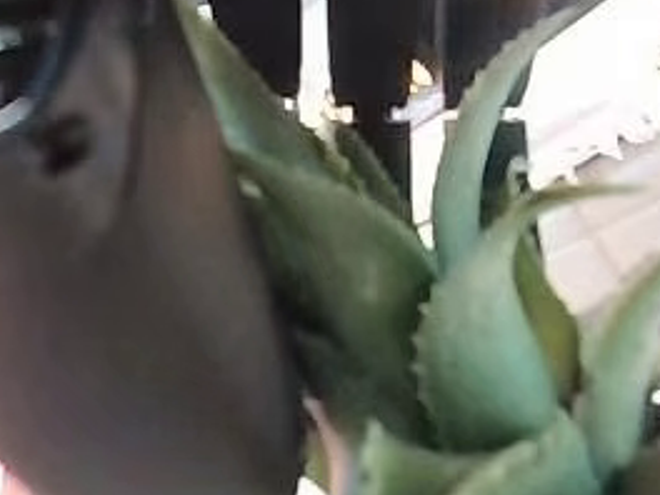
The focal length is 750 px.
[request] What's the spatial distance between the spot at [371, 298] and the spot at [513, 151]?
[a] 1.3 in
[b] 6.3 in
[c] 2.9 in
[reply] a
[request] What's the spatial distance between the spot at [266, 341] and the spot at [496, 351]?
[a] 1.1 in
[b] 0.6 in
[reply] a
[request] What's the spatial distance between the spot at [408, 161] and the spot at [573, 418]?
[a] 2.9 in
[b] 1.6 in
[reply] b
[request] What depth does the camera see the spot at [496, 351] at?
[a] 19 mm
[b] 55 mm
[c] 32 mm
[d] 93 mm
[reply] d
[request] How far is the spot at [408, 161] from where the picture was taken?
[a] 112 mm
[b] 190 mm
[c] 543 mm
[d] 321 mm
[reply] a
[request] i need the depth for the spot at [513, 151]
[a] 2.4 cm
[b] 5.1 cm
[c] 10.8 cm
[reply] c
